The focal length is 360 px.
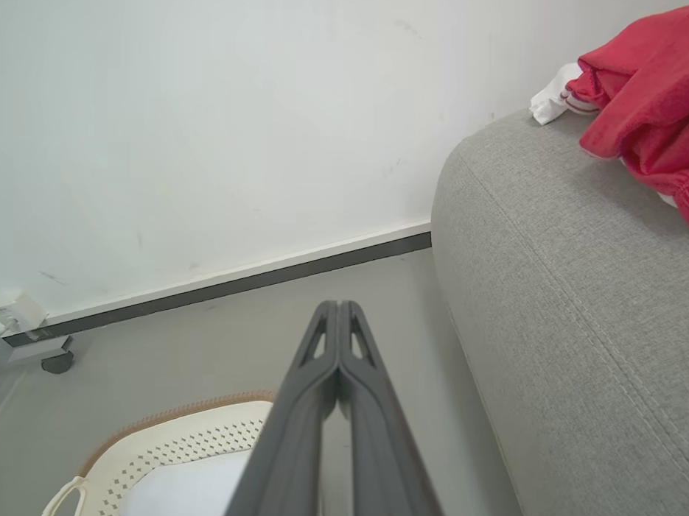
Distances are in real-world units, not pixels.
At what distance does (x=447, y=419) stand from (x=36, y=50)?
0.874 m

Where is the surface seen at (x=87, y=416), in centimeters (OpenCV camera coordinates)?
(-53.4, 32.8, 69.3)

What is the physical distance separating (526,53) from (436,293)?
0.436m

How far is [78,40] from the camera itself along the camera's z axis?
22.55 inches

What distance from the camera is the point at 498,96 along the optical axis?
644 mm

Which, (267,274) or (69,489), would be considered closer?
(69,489)

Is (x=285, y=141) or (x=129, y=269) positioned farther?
(x=129, y=269)

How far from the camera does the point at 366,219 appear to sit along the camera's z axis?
78.2 cm

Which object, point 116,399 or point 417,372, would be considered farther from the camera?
point 116,399

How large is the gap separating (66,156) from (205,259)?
1.061ft

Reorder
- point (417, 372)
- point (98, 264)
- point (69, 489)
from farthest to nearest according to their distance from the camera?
point (98, 264)
point (417, 372)
point (69, 489)

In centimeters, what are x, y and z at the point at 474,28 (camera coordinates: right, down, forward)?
(20.4, -36.2, 58.5)

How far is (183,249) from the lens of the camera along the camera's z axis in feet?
2.651

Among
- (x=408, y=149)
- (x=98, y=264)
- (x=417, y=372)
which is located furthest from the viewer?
(x=98, y=264)

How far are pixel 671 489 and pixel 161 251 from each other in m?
0.879

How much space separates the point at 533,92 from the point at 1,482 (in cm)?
123.0

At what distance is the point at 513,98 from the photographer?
64.7 cm

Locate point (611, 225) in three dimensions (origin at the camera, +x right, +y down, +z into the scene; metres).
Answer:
(0.177, -0.022, 0.237)

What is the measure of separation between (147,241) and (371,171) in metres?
0.515

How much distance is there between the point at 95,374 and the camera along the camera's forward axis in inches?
31.13

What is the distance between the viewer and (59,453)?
2.088ft

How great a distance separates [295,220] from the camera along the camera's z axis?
2.544 feet

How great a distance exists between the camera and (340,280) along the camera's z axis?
32.48 inches
